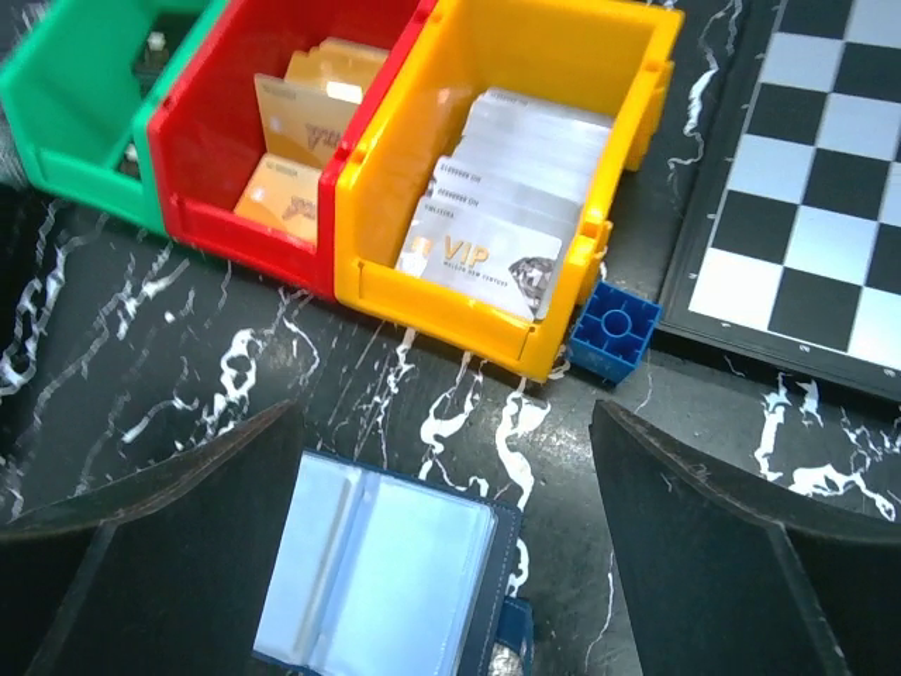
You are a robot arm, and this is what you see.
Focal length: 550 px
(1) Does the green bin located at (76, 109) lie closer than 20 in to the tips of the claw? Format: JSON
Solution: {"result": true}
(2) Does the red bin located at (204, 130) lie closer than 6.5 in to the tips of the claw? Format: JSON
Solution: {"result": false}
